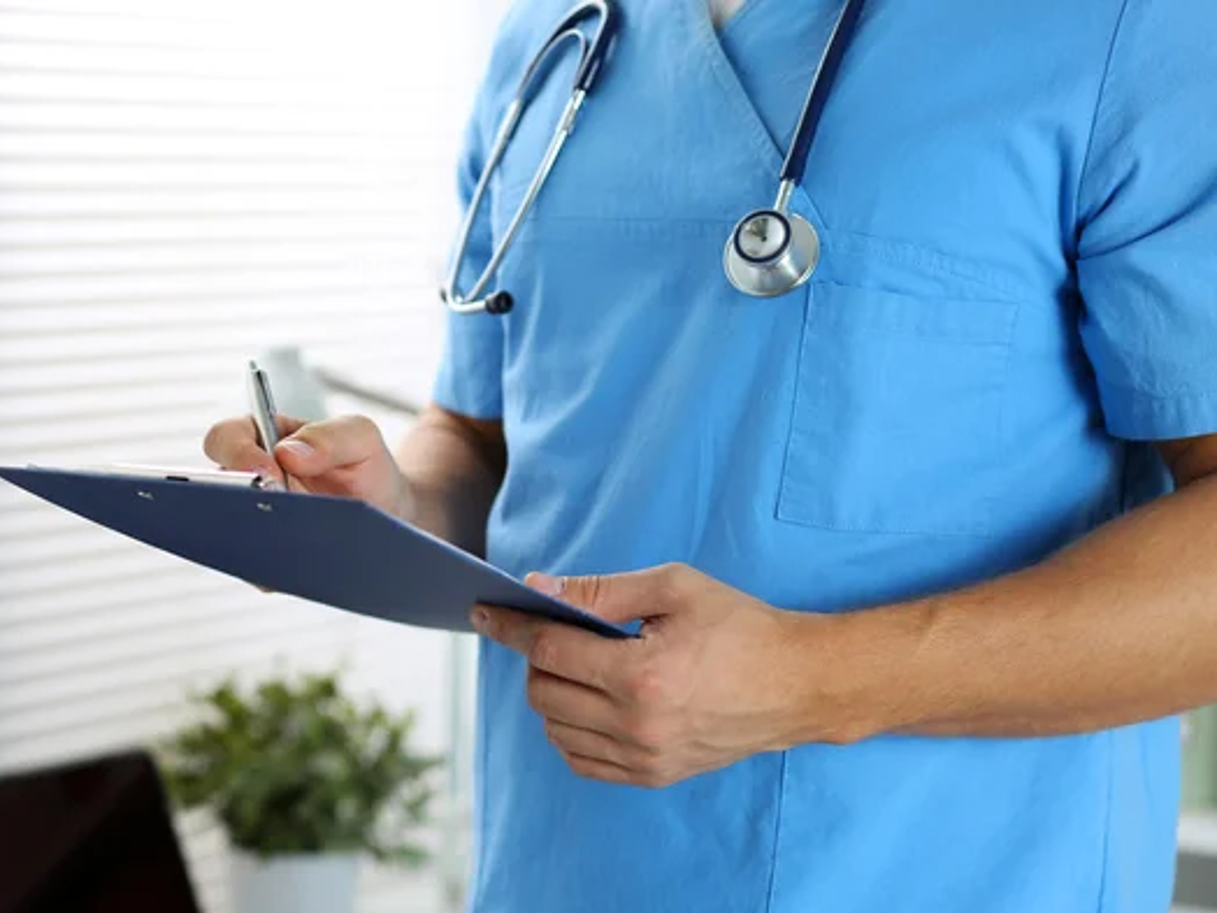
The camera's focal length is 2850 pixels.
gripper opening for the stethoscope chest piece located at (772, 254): 0.05 meters
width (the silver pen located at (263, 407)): 0.01 meters
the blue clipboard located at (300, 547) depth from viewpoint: 1.23 meters
